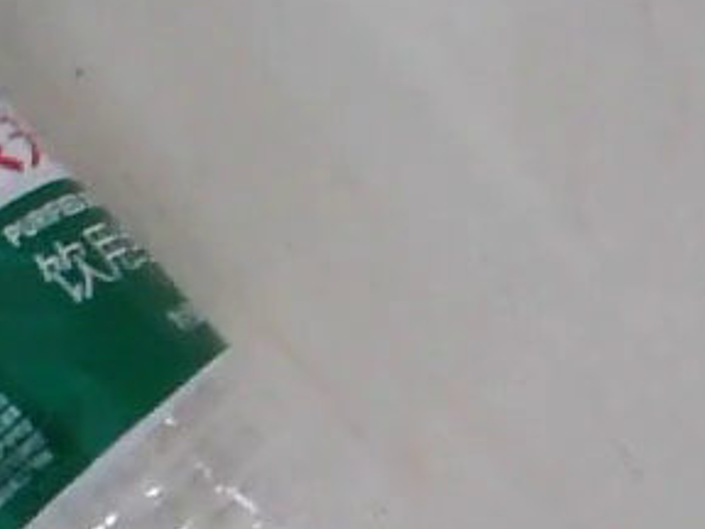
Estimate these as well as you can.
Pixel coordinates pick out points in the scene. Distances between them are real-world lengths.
- How distant is pixel column 150, row 206 from pixel column 525, row 6?
- 8.1 cm
- How far is pixel column 446, row 476 from where the picture was taken?
- 22.8 cm
- From the camera, how far is pixel column 419, row 353?
- 22.9 cm
- Please tell me the depth of pixel column 226, row 471 as seen from the camera.
- 22.7 cm
- Range to pixel column 525, row 6?
- 23.5 cm
